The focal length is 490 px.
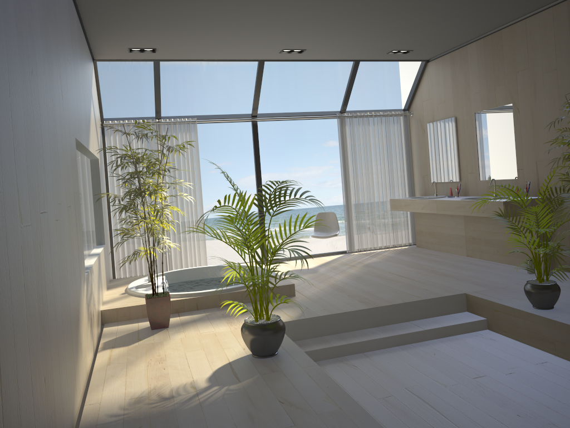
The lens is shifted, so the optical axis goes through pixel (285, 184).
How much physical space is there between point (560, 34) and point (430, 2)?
1.41m

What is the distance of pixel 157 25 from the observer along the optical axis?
4818mm

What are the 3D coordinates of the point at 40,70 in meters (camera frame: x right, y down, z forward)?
(-1.13, -0.53, 2.28)

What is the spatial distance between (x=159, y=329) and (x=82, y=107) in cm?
195

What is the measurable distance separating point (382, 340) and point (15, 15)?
11.1 ft

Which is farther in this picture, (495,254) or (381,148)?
(381,148)

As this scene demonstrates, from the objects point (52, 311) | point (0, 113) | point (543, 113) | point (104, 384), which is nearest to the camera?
point (0, 113)

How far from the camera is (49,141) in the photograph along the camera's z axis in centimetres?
238

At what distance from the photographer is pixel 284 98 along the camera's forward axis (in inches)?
693

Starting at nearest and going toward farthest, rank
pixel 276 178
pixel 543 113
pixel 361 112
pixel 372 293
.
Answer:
pixel 372 293 < pixel 543 113 < pixel 361 112 < pixel 276 178

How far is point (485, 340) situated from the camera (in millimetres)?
4019

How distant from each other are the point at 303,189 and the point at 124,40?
1276cm

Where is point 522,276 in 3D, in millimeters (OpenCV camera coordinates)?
(2426, 942, 5035)

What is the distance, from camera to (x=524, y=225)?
152 inches

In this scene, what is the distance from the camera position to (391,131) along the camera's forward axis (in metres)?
7.59

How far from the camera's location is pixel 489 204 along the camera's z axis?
535 centimetres

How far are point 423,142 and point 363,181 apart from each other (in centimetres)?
109

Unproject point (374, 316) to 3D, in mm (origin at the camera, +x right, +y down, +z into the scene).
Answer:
(778, 1145, 4265)

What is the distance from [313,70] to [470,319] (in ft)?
47.1

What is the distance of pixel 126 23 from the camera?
4.67 metres

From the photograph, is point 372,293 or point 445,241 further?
point 445,241

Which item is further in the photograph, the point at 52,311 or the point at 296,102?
the point at 296,102

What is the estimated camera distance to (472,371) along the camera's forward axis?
3408mm
